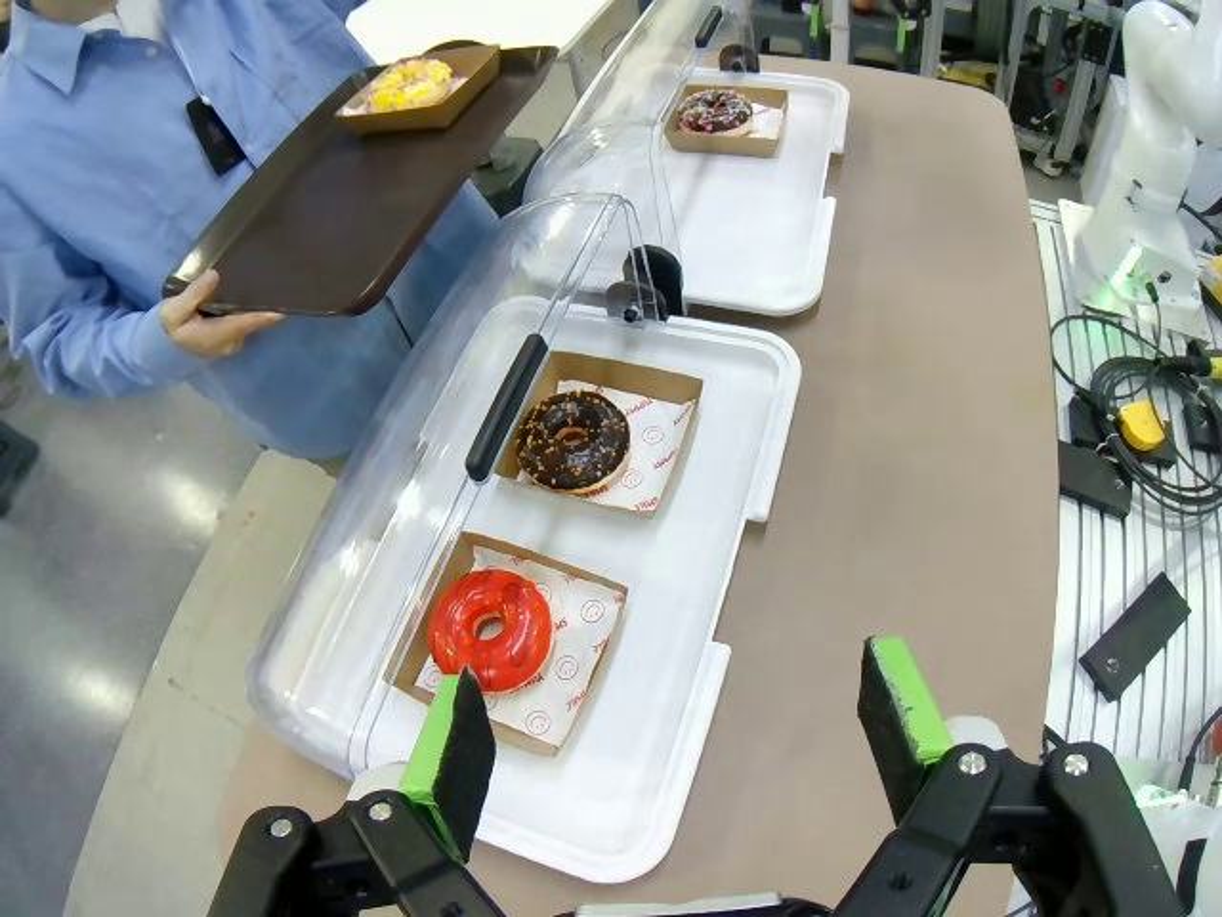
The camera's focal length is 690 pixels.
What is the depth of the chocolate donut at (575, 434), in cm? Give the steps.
True span ≈ 9.2 cm
Opposite edges: (534, 480), (611, 403)
Span in the image = sqrt((611 - 534)^2 + (480 - 403)^2) = 109 px
Distance from the camera = focal length * true span / span in the image = 690 * 9.2 / 109 = 58.2 cm
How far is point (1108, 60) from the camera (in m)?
1.590
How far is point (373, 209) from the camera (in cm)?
51.2
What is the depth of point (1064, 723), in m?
0.532
